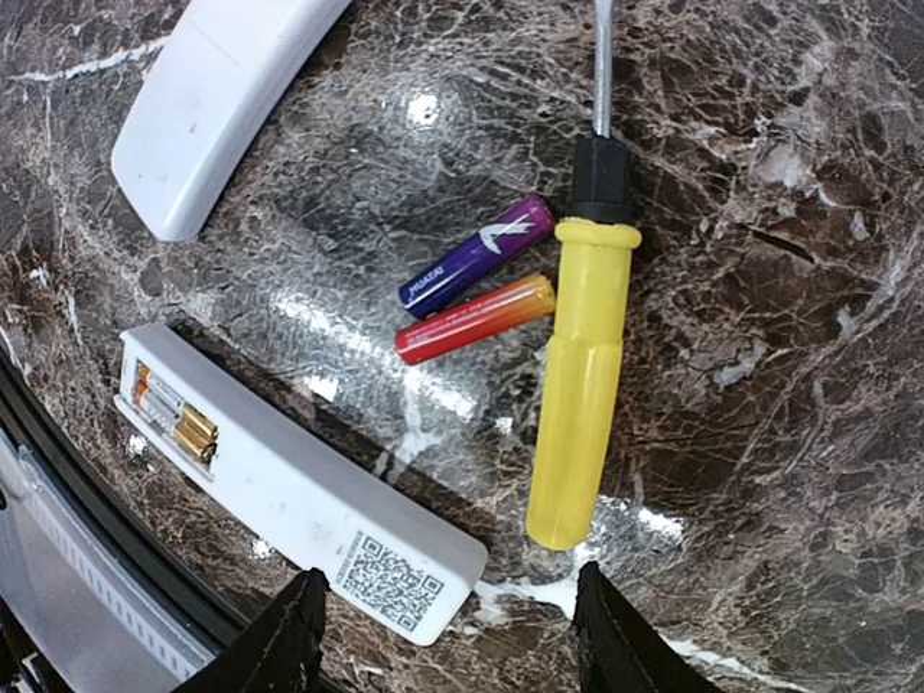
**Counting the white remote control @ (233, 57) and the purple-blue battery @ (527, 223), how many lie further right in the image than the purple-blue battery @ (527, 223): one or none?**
none

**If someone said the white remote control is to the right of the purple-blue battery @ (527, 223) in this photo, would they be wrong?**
yes

